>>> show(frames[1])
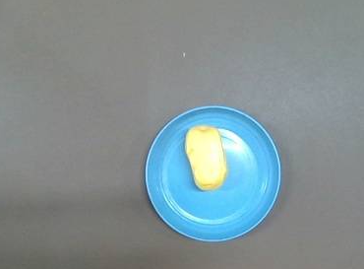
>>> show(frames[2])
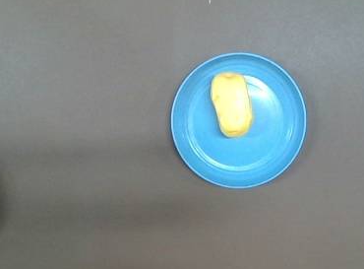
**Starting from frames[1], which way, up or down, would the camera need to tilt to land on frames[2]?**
down

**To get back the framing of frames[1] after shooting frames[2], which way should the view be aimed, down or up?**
up

